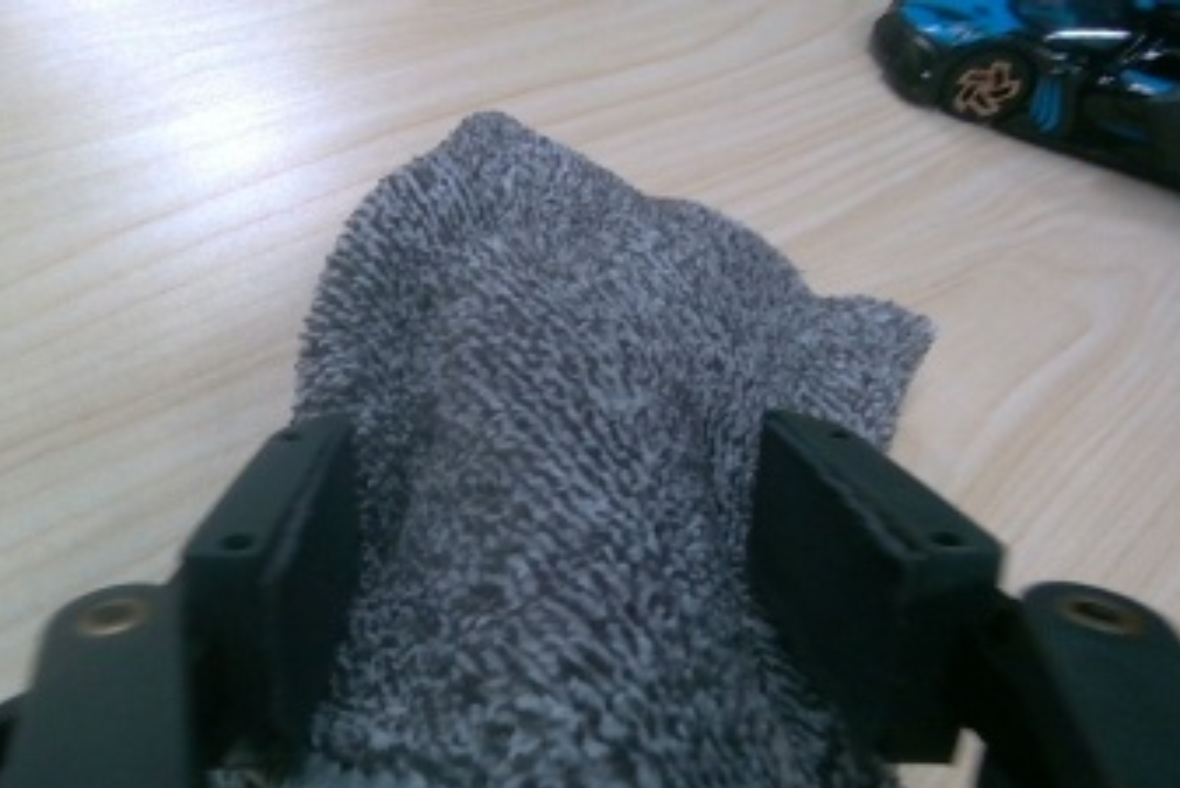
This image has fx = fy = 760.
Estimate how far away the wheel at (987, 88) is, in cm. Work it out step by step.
Physical size ~ 2.0 cm
Edges: (987, 50), (987, 120)
Size in the image = 120 - 50 = 70 px
Depth = focal length * physical size / size in the image = 760 * 2.0 / 70 = 21.7 cm
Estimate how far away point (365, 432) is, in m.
0.099
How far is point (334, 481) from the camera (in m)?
0.085
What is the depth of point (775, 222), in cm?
19.3
